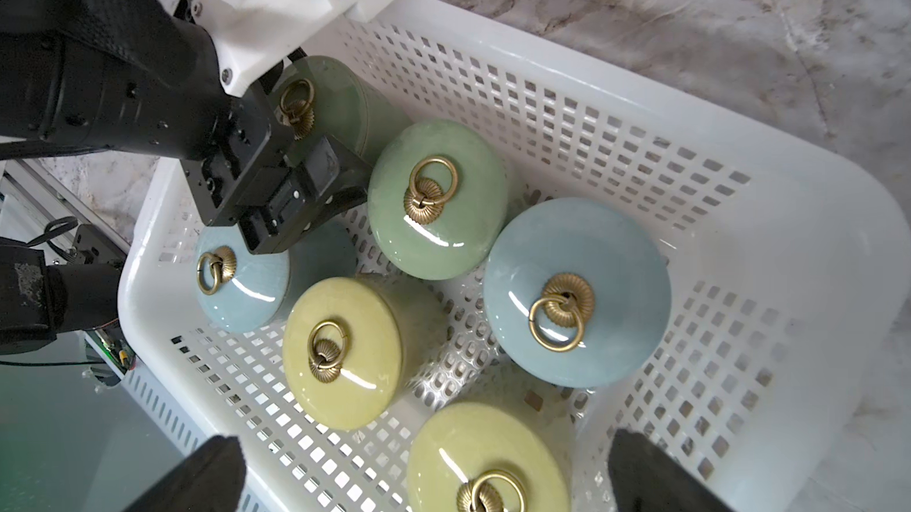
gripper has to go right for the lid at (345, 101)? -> no
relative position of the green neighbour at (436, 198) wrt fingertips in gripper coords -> 0.3 cm right, then 1.5 cm up, then 11.7 cm forward
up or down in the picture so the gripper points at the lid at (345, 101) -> up
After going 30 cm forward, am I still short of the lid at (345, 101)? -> no
